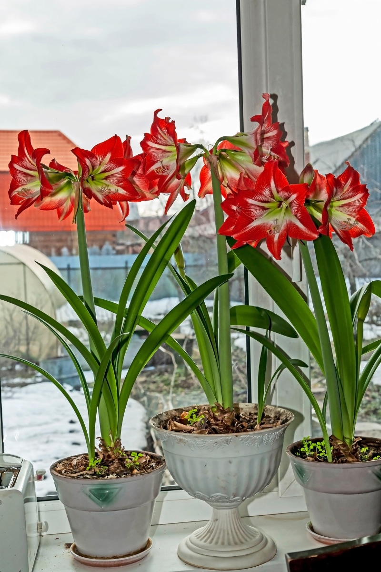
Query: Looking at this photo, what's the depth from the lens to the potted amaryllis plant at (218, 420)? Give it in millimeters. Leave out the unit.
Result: 1245
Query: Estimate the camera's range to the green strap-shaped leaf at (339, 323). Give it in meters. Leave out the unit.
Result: 1.249
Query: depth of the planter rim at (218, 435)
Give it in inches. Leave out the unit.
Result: 47.2
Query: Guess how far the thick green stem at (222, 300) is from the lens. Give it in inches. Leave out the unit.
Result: 49.4
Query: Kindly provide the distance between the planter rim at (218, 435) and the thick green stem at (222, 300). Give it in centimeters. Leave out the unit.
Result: 19.9
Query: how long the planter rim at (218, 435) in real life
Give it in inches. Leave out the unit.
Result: 8.4
